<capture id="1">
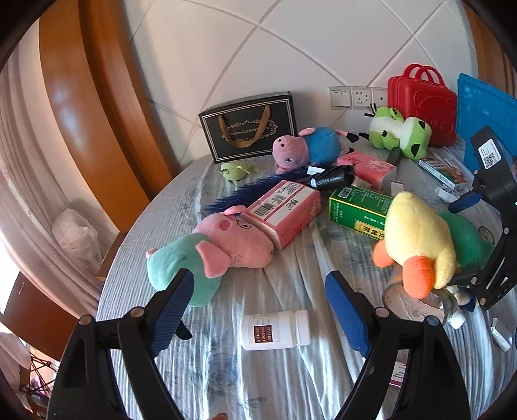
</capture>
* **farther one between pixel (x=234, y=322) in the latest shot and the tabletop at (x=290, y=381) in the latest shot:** pixel (x=234, y=322) in the latest shot
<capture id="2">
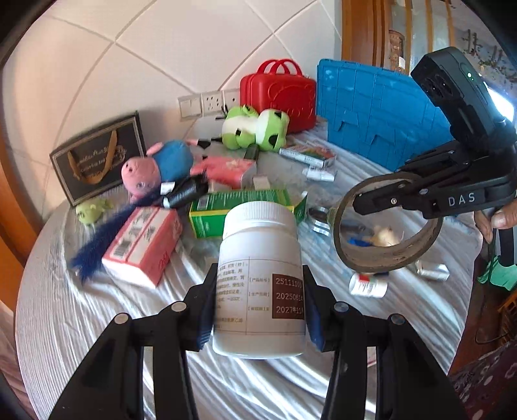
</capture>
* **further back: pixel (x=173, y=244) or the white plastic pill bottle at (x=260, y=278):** pixel (x=173, y=244)
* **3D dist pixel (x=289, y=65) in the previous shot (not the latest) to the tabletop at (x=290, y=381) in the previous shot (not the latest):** 761 millimetres
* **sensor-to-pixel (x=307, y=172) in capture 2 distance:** 418 millimetres
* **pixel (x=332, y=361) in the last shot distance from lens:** 170 millimetres
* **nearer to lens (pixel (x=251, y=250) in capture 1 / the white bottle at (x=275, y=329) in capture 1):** the white bottle at (x=275, y=329) in capture 1
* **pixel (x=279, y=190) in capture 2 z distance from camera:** 322 millimetres
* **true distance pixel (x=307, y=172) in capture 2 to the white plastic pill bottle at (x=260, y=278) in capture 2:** 372 millimetres
